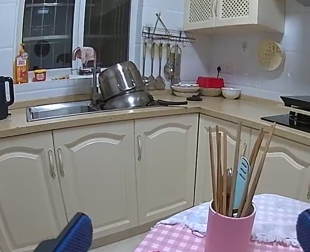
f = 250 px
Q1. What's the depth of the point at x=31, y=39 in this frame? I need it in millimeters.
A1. 1503

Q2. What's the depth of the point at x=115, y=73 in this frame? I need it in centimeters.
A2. 149.0

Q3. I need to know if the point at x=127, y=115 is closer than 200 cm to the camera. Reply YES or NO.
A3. YES

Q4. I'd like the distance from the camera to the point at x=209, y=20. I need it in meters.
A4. 1.680

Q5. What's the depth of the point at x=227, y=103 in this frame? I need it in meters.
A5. 1.679

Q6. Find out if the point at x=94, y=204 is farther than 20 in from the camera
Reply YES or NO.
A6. YES

